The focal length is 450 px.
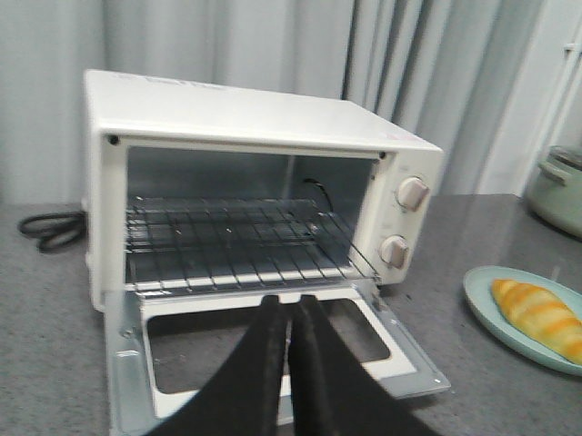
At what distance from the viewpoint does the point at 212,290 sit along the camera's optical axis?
1.489 ft

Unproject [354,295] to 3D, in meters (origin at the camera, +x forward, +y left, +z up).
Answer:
(0.502, -0.070, -0.107)

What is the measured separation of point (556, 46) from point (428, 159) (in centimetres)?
64.1

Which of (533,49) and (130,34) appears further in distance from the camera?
(533,49)

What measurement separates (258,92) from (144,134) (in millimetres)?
253

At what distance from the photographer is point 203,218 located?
0.588m

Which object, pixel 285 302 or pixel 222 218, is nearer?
pixel 285 302

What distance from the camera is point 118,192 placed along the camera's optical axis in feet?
1.246

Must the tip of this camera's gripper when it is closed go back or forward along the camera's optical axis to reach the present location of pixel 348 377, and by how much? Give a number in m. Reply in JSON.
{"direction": "back", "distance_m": 0.041}

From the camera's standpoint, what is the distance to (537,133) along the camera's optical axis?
1.012 m

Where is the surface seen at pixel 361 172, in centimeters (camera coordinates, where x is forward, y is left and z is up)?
(53.7, -8.4, 3.3)

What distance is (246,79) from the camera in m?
0.679

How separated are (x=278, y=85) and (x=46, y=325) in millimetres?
446

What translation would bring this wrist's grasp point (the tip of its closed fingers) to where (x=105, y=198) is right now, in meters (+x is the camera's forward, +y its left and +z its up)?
(0.261, 0.155, 0.034)

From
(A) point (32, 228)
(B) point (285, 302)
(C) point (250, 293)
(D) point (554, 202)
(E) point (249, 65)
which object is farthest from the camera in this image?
(D) point (554, 202)

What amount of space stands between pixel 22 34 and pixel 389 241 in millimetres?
505

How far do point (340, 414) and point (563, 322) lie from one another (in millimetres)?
567

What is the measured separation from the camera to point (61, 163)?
0.624 m

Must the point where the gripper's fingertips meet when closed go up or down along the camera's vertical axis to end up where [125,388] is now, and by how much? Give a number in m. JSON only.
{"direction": "down", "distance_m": 0.106}

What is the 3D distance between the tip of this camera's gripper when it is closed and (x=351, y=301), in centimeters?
39.5

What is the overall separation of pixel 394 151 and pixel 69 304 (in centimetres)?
36.6

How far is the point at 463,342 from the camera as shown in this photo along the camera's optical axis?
20.56 inches

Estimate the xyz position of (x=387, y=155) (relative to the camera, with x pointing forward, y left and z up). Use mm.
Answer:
(480, -103, 47)

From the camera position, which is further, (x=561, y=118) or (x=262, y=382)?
(x=561, y=118)

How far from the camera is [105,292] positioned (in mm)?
418

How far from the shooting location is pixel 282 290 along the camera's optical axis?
47.6 cm

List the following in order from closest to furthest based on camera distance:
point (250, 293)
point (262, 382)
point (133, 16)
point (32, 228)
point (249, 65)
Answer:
point (262, 382), point (250, 293), point (32, 228), point (133, 16), point (249, 65)
